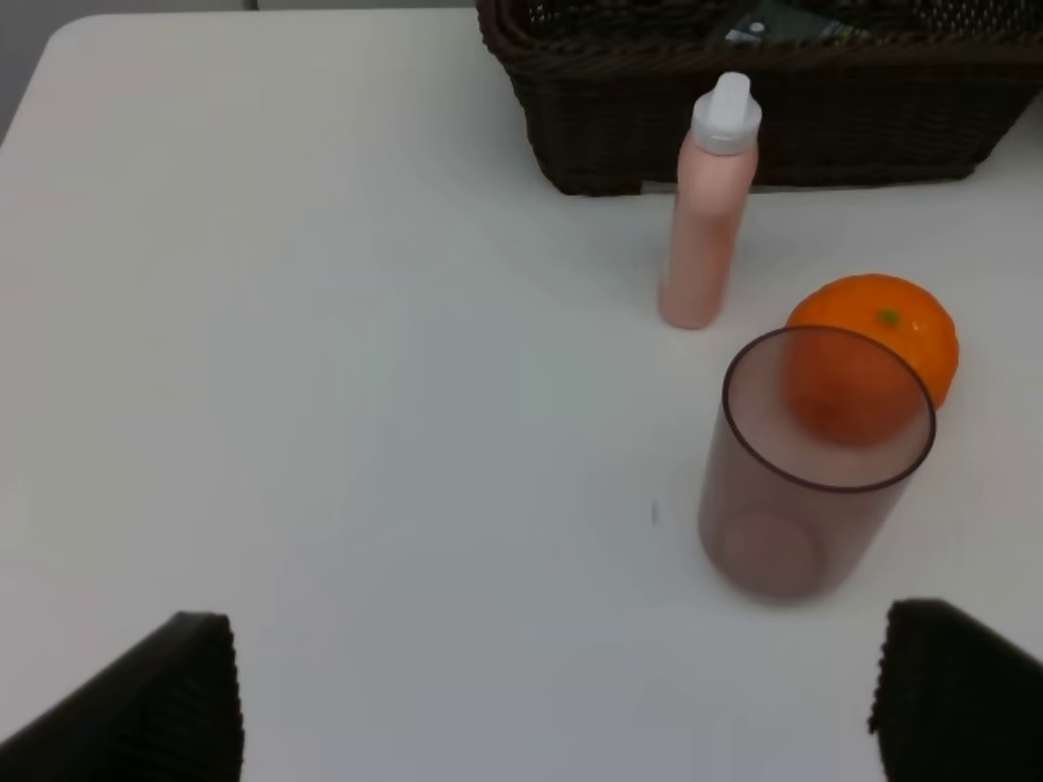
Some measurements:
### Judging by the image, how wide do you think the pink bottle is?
approx. 2.8 cm

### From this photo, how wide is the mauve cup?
approx. 6.4 cm

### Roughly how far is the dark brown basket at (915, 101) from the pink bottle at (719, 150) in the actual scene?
approx. 13.6 cm

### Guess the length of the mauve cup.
approx. 10.5 cm

